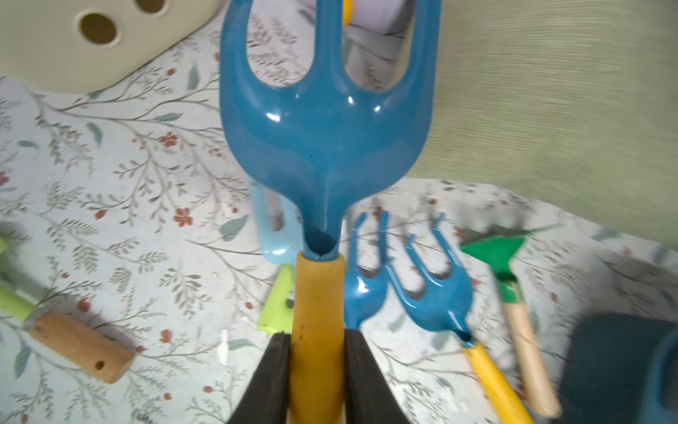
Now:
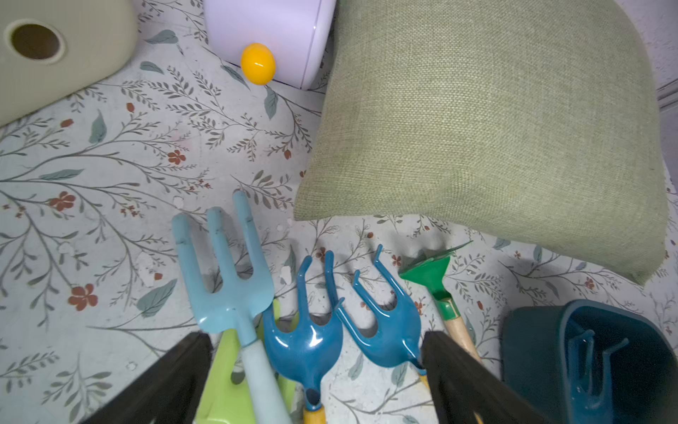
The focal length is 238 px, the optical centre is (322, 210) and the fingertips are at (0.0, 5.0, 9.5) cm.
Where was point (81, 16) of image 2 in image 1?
out of view
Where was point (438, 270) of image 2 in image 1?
[507, 250]
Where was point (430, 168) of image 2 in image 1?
[520, 131]
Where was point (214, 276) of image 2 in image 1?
[278, 217]
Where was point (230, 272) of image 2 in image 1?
[292, 216]
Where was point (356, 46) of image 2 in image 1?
out of view
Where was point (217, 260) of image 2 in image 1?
[281, 204]
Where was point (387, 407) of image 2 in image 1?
[422, 364]
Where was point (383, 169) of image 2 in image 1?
[458, 129]
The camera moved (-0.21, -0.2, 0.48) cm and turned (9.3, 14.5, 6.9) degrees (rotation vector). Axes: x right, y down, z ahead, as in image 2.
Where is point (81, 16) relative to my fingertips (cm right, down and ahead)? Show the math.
In image 1: out of view, so can't triangulate
Estimated depth ~ 17.3 cm
Right of the camera ~ -17.6 cm
Down from the camera ~ -13.4 cm
From the fingertips = (right, down, depth) - fingertips = (-17.6, -13.4, 17.3) - (0.0, 5.0, 9.5) = (-17.6, -18.4, 7.8) cm
Between the fingers? no
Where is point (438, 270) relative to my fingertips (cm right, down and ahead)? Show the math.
In image 1: (507, 250)
Lens distortion: small
Without the rotation = (507, 250) rotated by (-9.3, -14.5, -6.9) degrees = (434, 265)
Parallax in y = 265 - 270 = -5 px, too small to triangulate
Estimated depth ~ 25.0 cm
Right of the camera ~ 12.3 cm
Down from the camera ~ 6.0 cm
From the fingertips = (right, down, depth) - fingertips = (12.3, 6.0, 25.0) - (0.0, 5.0, 9.5) = (12.3, 1.0, 15.5) cm
Between the fingers? no
